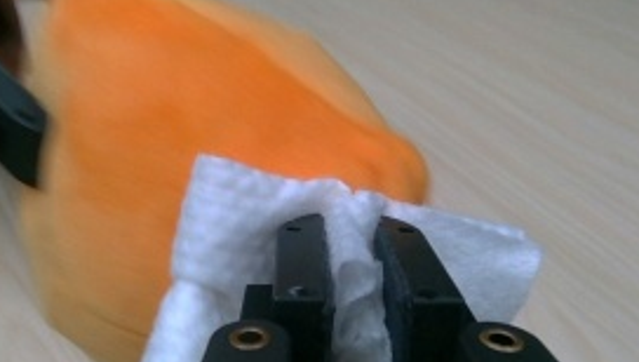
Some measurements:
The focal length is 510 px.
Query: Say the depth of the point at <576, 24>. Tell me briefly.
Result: The point at <576, 24> sits 415 mm from the camera.
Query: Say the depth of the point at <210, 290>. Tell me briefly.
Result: The point at <210, 290> sits 93 mm from the camera.
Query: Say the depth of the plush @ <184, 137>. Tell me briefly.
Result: The plush @ <184, 137> sits 109 mm from the camera.
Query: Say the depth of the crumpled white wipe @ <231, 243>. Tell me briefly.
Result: The crumpled white wipe @ <231, 243> sits 94 mm from the camera.
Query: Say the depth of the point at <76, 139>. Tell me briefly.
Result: The point at <76, 139> sits 127 mm from the camera.
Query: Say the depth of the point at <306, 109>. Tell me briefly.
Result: The point at <306, 109> sits 121 mm from the camera.
